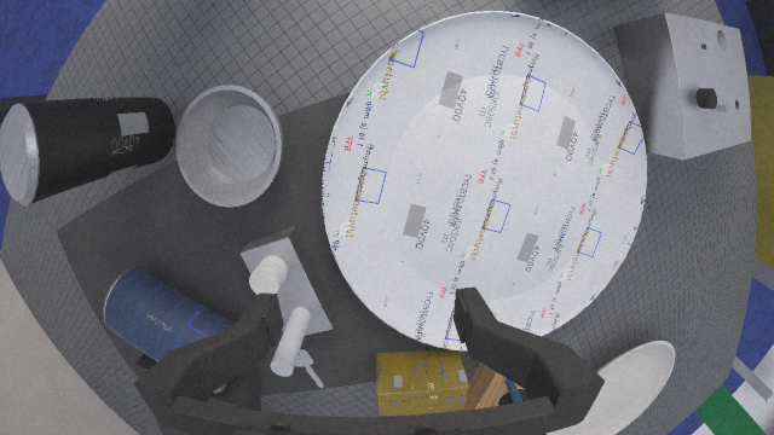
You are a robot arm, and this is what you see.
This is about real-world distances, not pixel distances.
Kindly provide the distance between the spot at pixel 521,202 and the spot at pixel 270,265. 7.2 in.
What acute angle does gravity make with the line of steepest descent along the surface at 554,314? 65°.
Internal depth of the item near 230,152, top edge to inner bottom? 1.0 in.
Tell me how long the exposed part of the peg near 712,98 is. 0.5 in.
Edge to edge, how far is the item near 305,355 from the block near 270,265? 1.1 in.
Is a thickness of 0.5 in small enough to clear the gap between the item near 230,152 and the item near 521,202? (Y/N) Y.
